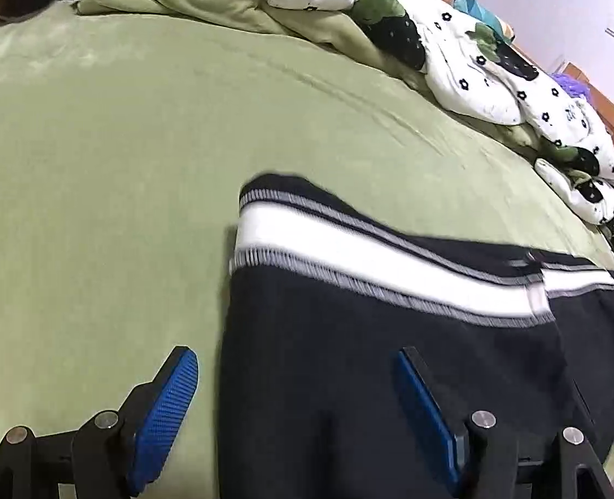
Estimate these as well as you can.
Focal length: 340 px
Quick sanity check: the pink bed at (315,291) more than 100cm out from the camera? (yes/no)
not in this picture
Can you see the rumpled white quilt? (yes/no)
yes
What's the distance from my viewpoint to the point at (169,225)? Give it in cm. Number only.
21.4
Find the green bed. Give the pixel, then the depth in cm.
(55,170), 20.6cm
